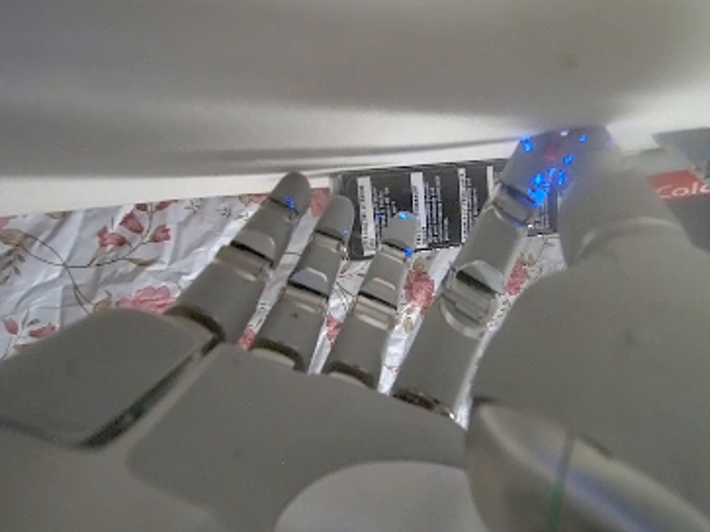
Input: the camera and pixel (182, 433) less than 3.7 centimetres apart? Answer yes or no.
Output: No
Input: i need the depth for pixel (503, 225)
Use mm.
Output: 126 millimetres
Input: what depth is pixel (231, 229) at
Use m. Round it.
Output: 0.59 metres
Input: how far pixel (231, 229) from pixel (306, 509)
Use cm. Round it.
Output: 56 centimetres
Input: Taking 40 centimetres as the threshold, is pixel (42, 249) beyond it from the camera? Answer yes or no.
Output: Yes
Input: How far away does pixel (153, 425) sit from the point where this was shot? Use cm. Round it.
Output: 6 centimetres
